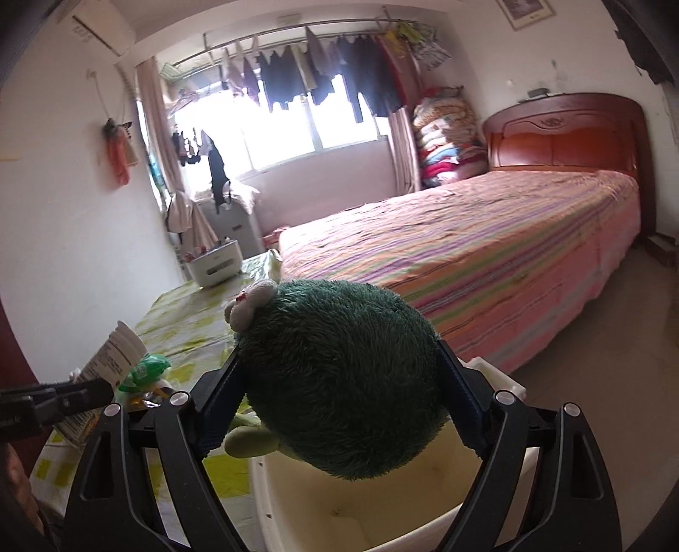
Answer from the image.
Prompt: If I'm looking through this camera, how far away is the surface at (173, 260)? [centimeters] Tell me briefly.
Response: The range from the camera to the surface at (173, 260) is 158.9 centimeters.

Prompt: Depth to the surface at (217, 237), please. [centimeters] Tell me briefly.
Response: The camera sees the surface at (217, 237) at a depth of 191.9 centimeters.

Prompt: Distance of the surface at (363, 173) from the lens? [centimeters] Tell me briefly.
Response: The surface at (363, 173) lies at roughly 286.0 centimeters from the camera.

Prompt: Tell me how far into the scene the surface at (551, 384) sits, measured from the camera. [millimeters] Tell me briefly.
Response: The surface at (551, 384) lies at roughly 532 millimeters from the camera.

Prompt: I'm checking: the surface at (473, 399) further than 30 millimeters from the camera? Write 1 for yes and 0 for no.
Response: 1

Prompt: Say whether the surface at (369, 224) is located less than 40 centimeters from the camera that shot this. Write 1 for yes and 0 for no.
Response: 0

